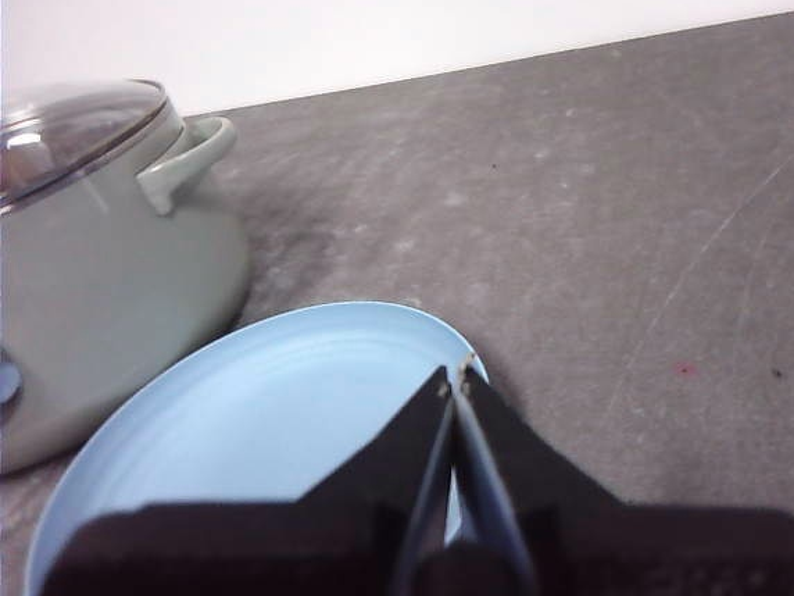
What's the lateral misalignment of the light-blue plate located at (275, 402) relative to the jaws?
9.2 centimetres left
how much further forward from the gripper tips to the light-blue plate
16.1 centimetres
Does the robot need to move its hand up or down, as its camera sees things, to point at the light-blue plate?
Down
